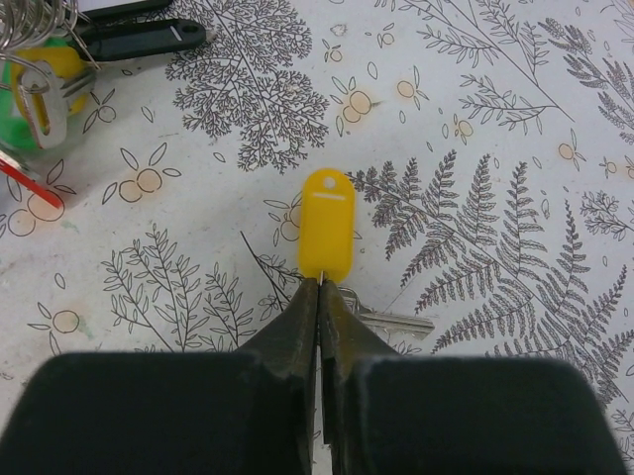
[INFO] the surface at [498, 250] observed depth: 17.4 centimeters
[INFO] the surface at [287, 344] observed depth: 8.5 centimeters
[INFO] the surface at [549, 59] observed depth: 19.9 centimeters
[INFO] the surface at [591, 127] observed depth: 19.8 centimeters
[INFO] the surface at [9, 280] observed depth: 13.3 centimeters
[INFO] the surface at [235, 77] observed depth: 16.3 centimeters
